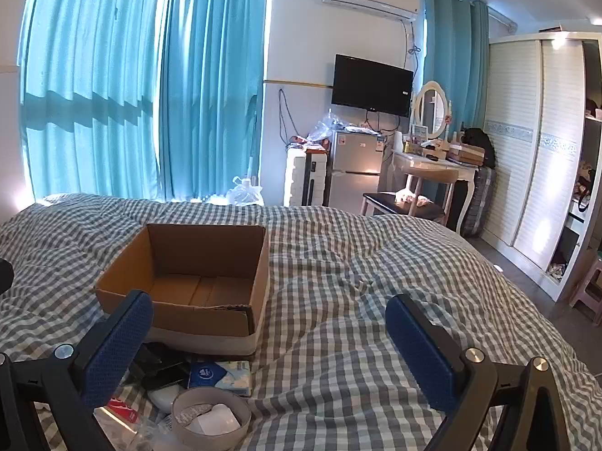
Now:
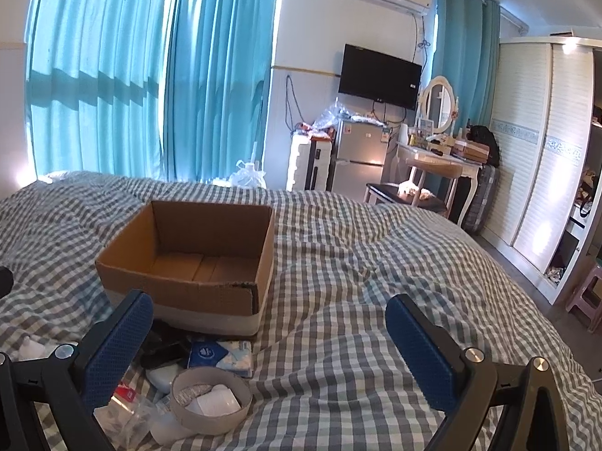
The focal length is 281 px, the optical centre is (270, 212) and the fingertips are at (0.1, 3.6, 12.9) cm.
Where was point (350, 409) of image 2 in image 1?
[346, 425]
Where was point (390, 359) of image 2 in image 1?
[386, 374]
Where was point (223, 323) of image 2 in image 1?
[220, 344]
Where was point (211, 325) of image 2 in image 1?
[209, 347]
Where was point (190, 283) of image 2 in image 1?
[187, 307]
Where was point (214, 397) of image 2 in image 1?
[214, 416]
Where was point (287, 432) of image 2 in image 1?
[285, 448]
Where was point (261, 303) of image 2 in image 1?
[257, 323]
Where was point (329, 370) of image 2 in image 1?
[326, 387]
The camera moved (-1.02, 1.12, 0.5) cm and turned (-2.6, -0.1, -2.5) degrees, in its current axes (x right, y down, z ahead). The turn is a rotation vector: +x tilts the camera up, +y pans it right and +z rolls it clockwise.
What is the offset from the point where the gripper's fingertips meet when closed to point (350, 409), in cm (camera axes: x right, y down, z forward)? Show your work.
Match in image 1: (346, 425)
Lens distortion: too large to triangulate
Estimated depth ~ 19.6 cm
Right of the camera ~ 7.1 cm
Down from the camera ~ 17.5 cm
From the fingertips = (right, down, depth) - fingertips = (7.1, 17.5, 19.6) - (0.1, 3.6, 12.9) = (7.0, 13.9, 6.7) cm
Is that point where the fingertips would close? no
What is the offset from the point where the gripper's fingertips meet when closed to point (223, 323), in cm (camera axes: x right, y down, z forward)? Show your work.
Match in image 1: (220, 344)
Lens distortion: too large to triangulate
Estimated depth ~ 32.2 cm
Right of the camera ~ -5.8 cm
Down from the camera ~ 13.5 cm
From the fingertips = (right, down, depth) - fingertips = (-5.8, 13.5, 32.2) - (0.1, 3.6, 12.9) = (-5.9, 9.9, 19.3) cm
Is that point where the fingertips would close? no
